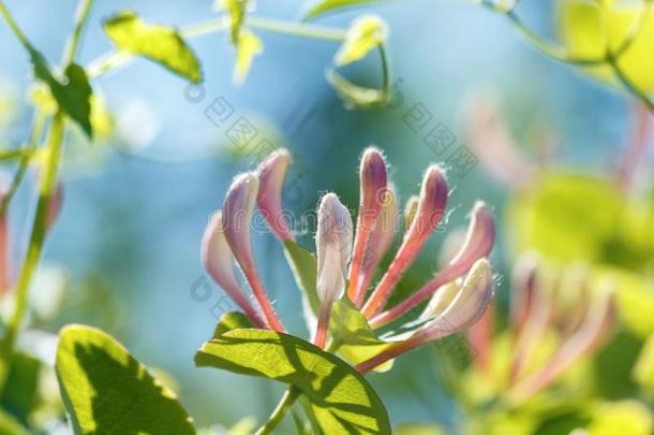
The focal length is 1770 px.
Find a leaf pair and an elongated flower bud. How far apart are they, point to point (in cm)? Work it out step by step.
Leaf pair: at (68, 90), depth ~ 37.5 cm
Elongated flower bud: at (241, 237), depth ~ 35.4 cm
Difference in the image plane ~ 4.9 cm
Depth difference = 37.5 - 35.4 = 2.1 cm
Total distance = sqrt(difference in the image plane**2 + depth difference**2) = sqrt(4.9**2 + 2.1**2) = 5.3 cm
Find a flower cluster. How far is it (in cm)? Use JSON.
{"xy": [358, 252], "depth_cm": 36.1}
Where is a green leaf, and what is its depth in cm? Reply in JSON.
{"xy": [153, 44], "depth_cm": 38.9}
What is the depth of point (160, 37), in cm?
38.8
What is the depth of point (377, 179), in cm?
35.4
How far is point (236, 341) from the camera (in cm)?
33.5
